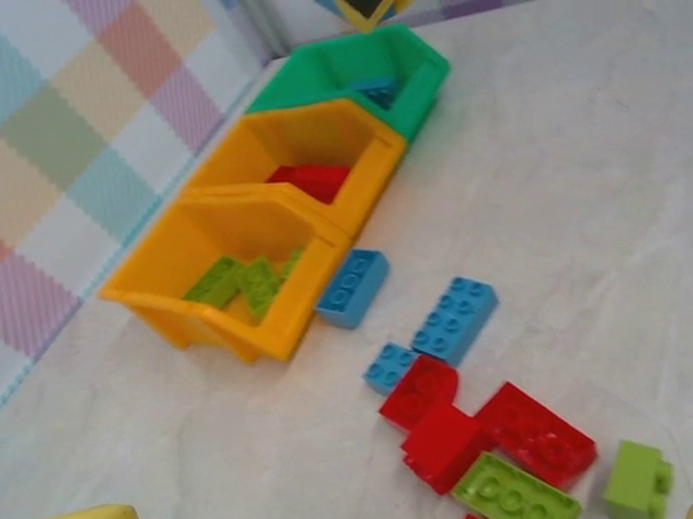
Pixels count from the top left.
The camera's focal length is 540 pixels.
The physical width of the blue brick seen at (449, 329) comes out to three centimetres.
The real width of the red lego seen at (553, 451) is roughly three centimetres.
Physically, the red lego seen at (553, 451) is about six centimetres in length.
